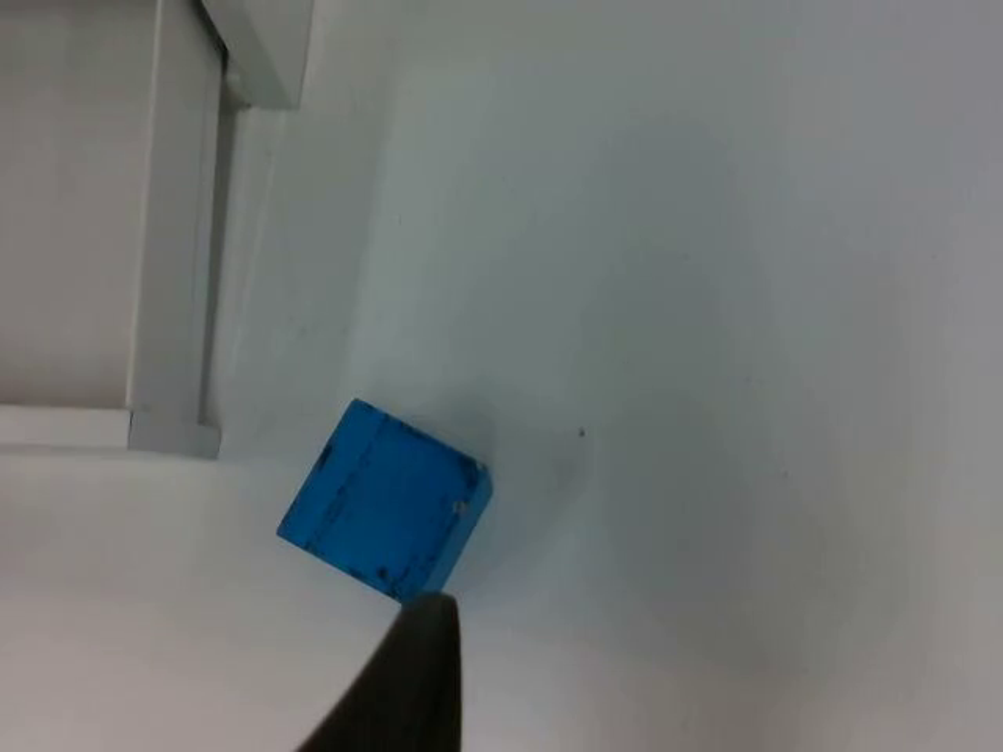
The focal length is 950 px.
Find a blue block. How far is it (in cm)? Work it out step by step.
Location: (387, 505)
Edges: (351, 575), (426, 436)
Apparent span = √((426 - 351)² + (575 - 436)²) = 158 px
Real span ≈ 4.8 cm
Depth = focal length × real span / apparent span = 950 × 4.8 / 158 = 28.9 cm
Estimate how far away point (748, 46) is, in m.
0.380
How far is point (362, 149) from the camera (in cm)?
37.8
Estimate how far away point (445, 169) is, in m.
0.374
